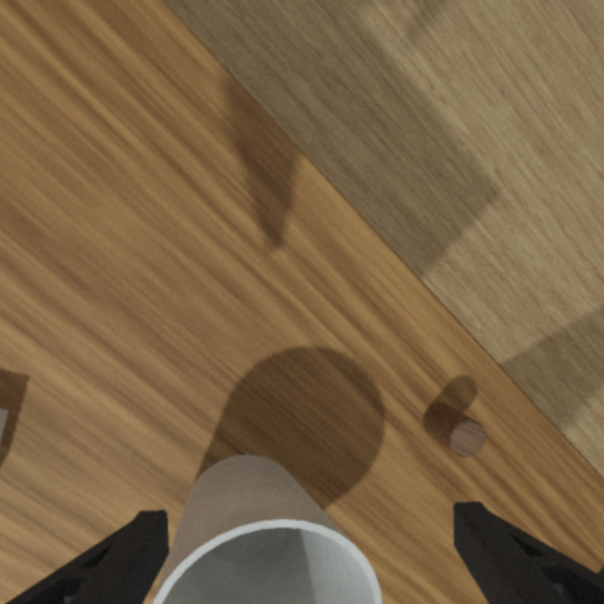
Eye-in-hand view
What three-part shift, in the hand's frame, reaches the cup (inches)? Just the number. Use signs: + is right and up and forward. Answer: [-0.9, -3.6, 5.3]
Does the cylinder lie on the left-hand or right-hand side of the gripper? Answer: right
Tell me how the hand must move, in its own frame, to be at pixel (x=58, y=44). I need it in inches. Just the number. Positive means right and up and forward. Answer: [-4.4, 6.6, 4.3]
Along the approach vector, what's the offset from the TCP to the cylinder (inches)? Just the number. Answer: 5.3
